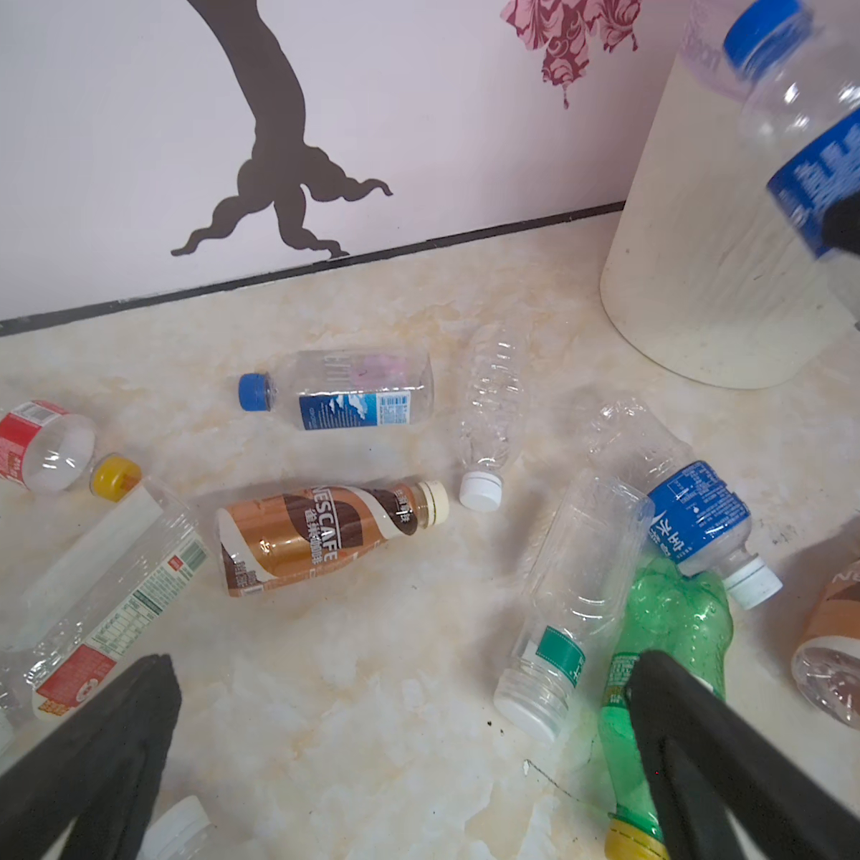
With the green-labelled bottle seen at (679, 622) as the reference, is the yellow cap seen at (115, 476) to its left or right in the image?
left

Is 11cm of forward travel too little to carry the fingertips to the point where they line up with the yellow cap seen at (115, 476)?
yes

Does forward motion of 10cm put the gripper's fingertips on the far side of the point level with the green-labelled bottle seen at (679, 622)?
no

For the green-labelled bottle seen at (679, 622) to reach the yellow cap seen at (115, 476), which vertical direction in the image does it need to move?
up

